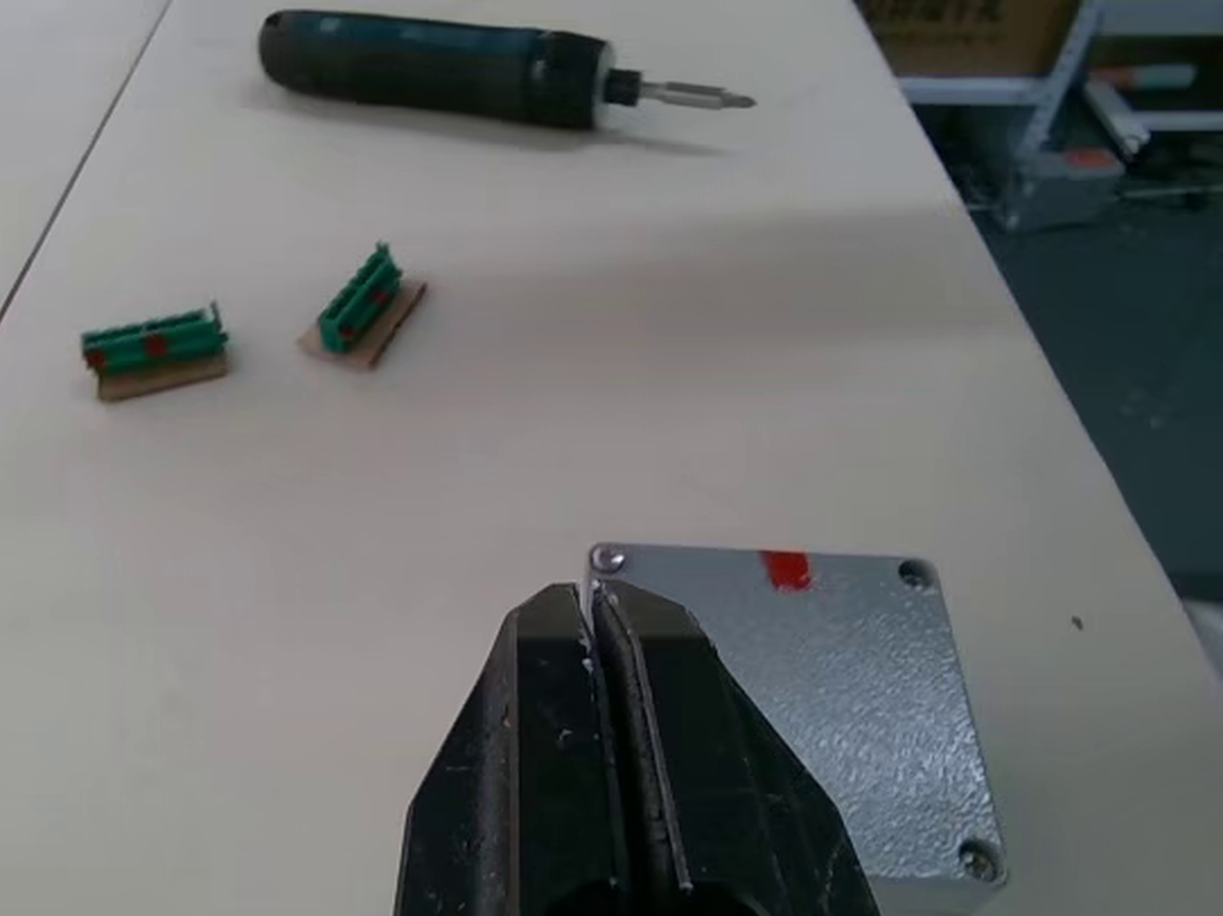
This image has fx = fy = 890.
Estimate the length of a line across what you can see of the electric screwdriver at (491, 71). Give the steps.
Actual size ≈ 23.2 cm
Endpoints: (261, 48), (752, 99)
Size in pixels = √((752 − 261)² + (99 − 48)²) = 494 px
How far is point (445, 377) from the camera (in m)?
0.305
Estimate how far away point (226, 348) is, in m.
0.314
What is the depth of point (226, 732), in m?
0.224
